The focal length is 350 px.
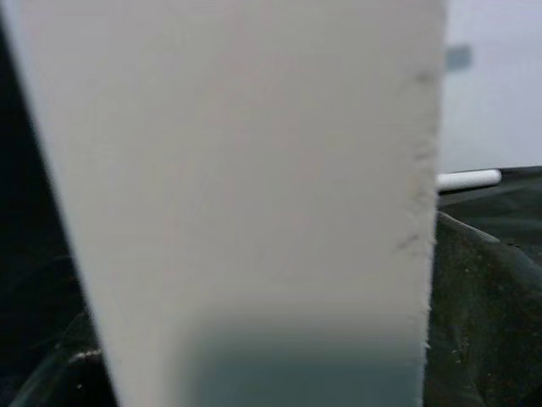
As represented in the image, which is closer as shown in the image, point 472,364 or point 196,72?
point 196,72

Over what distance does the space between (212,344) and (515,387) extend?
52mm

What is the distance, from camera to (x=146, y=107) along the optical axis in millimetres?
48

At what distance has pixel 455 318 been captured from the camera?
73mm

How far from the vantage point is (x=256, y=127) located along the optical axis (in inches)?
1.96

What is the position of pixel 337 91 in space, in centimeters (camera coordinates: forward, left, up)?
(4.9, -0.9, 1.6)

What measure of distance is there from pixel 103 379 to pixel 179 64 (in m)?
0.056

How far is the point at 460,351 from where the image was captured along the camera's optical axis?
7.1 centimetres

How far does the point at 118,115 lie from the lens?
0.158ft

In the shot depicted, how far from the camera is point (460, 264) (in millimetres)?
71

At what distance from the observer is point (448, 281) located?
0.244 feet

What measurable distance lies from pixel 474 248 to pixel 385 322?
0.025 meters

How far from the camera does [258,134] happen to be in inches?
1.97

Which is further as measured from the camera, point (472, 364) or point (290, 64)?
point (472, 364)

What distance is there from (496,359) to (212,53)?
7.2cm

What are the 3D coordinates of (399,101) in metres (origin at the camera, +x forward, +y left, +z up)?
(0.050, -0.018, 0.015)

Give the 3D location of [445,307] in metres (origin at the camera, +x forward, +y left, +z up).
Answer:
(0.075, -0.037, -0.023)

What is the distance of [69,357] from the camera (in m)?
0.058
